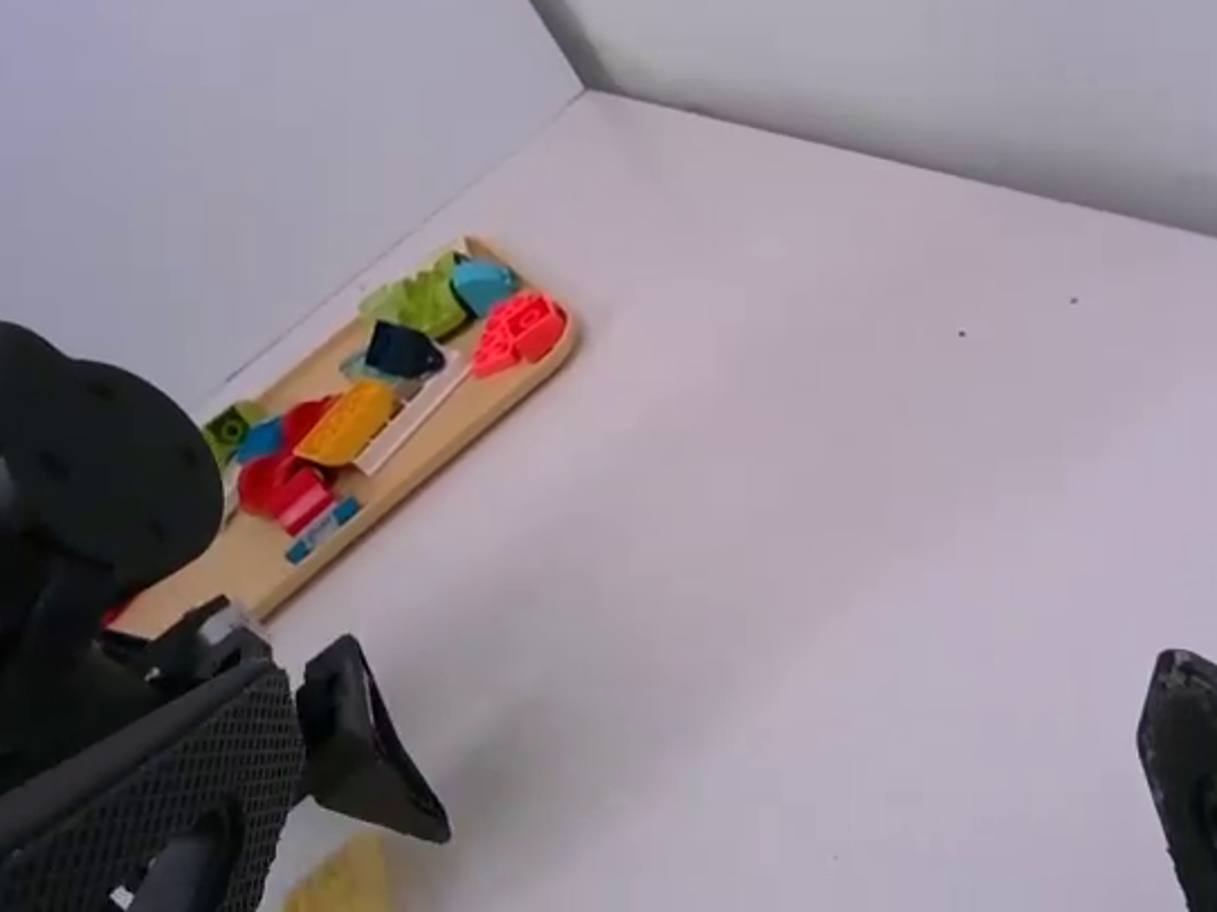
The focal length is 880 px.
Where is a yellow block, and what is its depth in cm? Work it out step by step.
Position in the image: (364, 407)
Edges: (315, 462), (386, 384)
Size in the image = √((386 - 315)² + (462 - 384)²) = 105 px
Physical size ≈ 6.3 cm
Depth = focal length · physical size / size in the image = 880 · 6.3 / 105 = 52.8 cm
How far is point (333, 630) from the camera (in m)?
0.463
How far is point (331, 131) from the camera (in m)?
0.779
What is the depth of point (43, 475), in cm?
18.9
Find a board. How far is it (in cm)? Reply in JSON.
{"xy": [245, 564], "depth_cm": 54.4}
